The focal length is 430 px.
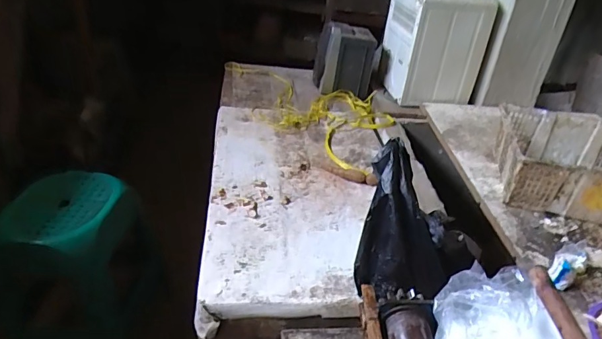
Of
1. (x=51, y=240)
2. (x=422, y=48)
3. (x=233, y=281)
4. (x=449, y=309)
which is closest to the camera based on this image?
(x=449, y=309)

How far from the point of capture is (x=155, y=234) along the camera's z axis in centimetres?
137.1

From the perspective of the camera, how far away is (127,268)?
1.383 meters

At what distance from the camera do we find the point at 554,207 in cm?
113.8

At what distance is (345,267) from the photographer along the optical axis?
3.132ft

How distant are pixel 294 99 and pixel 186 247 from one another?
742 mm

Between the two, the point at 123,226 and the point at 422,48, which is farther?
the point at 422,48

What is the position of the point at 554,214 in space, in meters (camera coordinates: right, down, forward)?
(0.689, 0.122, 1.142)

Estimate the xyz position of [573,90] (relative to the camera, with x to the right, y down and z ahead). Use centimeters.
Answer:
(121.5, -35.3, 186.9)

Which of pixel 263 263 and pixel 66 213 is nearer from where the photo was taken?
pixel 263 263

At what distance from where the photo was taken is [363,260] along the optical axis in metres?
0.907

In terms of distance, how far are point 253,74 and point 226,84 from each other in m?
0.157

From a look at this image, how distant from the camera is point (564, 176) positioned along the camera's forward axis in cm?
107.2

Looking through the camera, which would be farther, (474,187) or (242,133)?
(242,133)

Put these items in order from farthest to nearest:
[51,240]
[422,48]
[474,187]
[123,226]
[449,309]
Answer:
[422,48], [123,226], [474,187], [51,240], [449,309]

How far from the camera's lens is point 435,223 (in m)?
0.785

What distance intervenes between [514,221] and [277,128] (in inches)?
30.98

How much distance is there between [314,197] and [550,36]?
3.679ft

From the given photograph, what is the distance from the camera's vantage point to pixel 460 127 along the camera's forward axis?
1.508 meters

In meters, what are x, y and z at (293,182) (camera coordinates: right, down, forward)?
(-0.021, 0.036, 1.238)

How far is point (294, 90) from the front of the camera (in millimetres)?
1762

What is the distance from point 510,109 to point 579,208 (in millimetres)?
365

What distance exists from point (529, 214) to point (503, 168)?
169 millimetres
